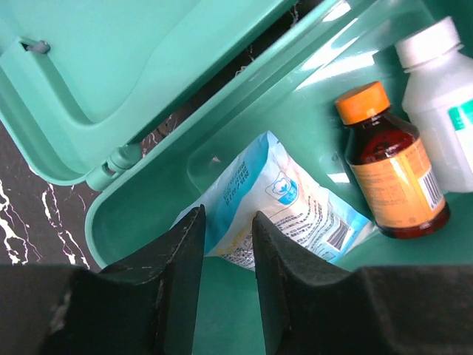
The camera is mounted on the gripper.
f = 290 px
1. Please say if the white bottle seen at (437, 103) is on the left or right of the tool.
right
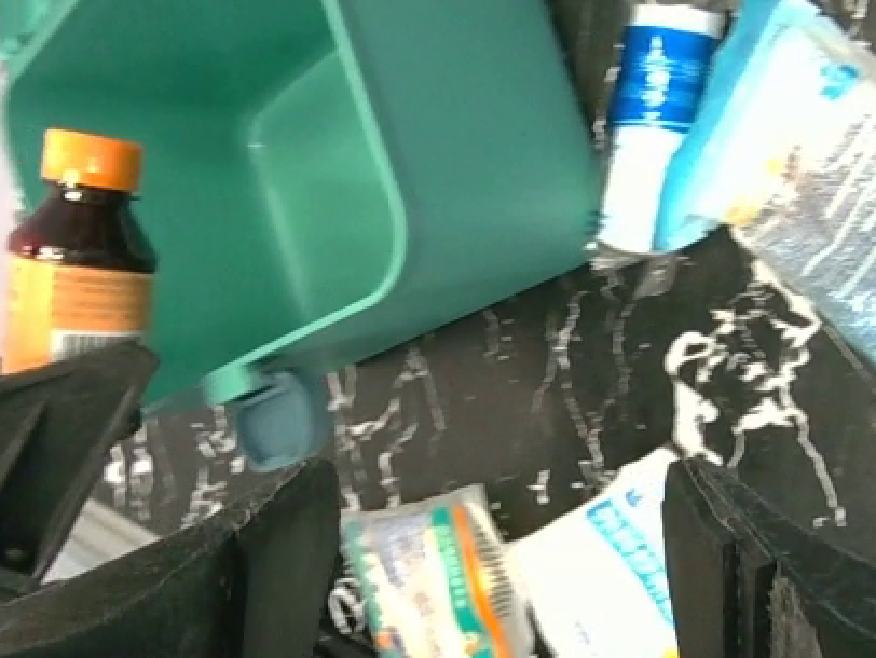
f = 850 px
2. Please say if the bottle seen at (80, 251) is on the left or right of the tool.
left
